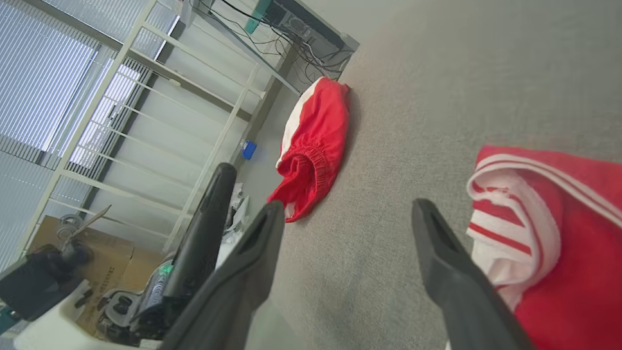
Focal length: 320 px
- pixel 468,7 distance from viewpoint (meters): 0.31
- pixel 204,168 observed depth (meters): 2.28
- pixel 328,275/pixel 184,165 farther from lens: pixel 184,165
- pixel 198,132 depth (from camera) (meters): 2.26
- pixel 279,82 depth (from camera) (meters): 2.40
